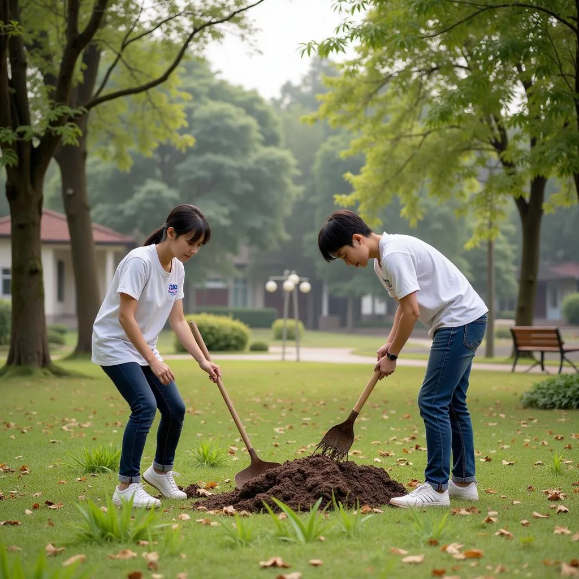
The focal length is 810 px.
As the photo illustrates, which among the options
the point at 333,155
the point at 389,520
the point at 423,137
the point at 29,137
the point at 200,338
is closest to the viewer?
the point at 389,520

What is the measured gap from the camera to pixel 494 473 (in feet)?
20.6

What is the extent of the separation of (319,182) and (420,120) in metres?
32.4

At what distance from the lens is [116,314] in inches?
194

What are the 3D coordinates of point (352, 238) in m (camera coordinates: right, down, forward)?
(0.37, -0.30, 4.76)

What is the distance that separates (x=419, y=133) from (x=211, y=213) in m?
24.2

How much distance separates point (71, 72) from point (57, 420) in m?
7.02

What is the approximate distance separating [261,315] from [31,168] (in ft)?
119

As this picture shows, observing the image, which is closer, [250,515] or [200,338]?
[250,515]

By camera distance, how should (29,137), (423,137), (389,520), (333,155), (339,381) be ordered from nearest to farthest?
1. (389,520)
2. (29,137)
3. (339,381)
4. (423,137)
5. (333,155)

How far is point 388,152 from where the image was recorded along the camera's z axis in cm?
1986

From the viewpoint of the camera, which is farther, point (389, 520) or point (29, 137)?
point (29, 137)

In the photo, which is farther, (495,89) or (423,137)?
(423,137)

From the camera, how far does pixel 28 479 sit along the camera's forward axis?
20.2 ft

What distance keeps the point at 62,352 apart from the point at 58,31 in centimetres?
1361

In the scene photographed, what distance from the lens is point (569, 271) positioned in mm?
56062

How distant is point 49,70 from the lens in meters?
16.8

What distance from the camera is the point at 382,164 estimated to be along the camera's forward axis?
20.0 meters

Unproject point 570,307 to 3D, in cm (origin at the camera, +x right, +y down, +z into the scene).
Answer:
(1694, 107, 4881)

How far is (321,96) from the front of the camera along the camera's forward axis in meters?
19.6

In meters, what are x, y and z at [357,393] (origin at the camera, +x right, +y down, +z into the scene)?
(1.14, 1.75, 13.56)

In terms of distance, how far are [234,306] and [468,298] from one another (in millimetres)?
53145

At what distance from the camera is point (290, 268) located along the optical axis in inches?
2240
